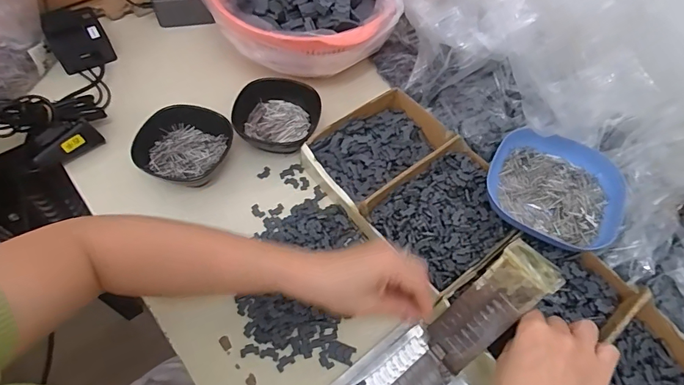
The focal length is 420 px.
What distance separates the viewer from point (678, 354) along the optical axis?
0.415 m

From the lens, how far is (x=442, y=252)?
17.81 inches

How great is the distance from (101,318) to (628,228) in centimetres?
119.4

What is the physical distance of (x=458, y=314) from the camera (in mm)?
402

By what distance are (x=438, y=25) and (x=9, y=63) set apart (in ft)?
1.830

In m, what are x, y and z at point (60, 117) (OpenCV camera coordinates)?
(-0.335, -0.090, 0.498)

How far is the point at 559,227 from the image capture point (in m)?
0.453

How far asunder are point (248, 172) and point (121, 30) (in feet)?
1.159

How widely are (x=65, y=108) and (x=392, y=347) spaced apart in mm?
472

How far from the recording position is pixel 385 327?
43.6 cm

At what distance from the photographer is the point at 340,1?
1.789 ft

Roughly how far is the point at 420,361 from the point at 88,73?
23.07 inches

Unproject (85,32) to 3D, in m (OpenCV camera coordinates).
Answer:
(-0.354, -0.221, 0.579)

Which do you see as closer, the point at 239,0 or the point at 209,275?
the point at 209,275

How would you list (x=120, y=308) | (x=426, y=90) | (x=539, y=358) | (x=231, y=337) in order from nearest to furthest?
(x=539, y=358)
(x=231, y=337)
(x=426, y=90)
(x=120, y=308)

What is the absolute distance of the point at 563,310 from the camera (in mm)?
434

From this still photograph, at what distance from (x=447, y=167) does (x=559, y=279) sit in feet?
0.593

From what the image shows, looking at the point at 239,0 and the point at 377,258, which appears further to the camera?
the point at 239,0

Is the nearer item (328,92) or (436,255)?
(436,255)

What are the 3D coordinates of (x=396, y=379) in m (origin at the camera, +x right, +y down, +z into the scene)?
(0.052, 0.178, 0.399)

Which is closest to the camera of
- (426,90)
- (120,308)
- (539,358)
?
(539,358)

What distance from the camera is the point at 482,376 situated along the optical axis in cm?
41.9

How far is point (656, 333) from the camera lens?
1.394ft
